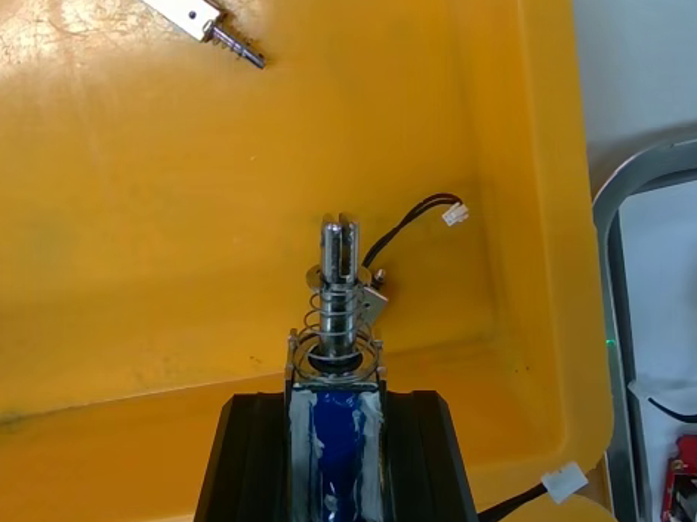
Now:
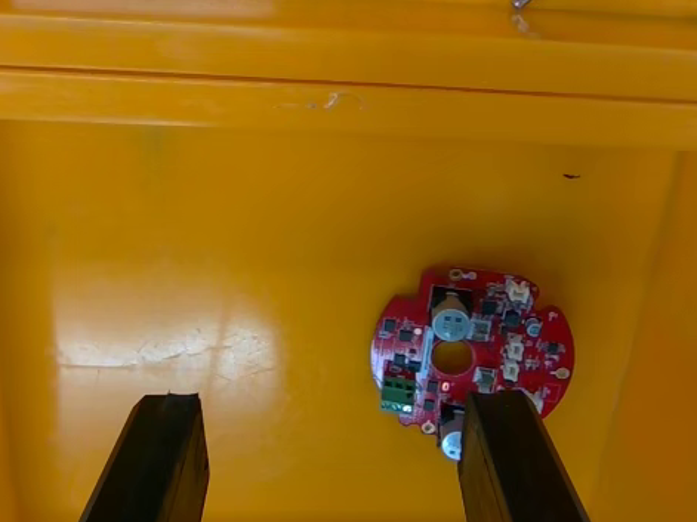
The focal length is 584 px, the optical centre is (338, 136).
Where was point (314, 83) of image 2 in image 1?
out of view
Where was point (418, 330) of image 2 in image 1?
out of view
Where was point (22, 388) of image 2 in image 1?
out of view
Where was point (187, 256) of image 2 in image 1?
out of view
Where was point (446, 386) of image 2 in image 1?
out of view
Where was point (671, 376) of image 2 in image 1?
out of view
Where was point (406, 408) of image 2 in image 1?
out of view
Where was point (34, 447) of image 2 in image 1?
out of view
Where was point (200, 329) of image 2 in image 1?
out of view
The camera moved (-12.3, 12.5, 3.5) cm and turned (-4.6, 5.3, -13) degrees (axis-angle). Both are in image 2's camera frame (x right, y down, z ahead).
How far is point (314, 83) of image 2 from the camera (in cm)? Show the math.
Same point in image 1: out of view, so can't triangulate
Depth by eye ≈ 16.9 cm
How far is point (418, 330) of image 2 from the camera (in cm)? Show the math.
Same point in image 1: out of view, so can't triangulate
Depth by eye ≈ 26.4 cm
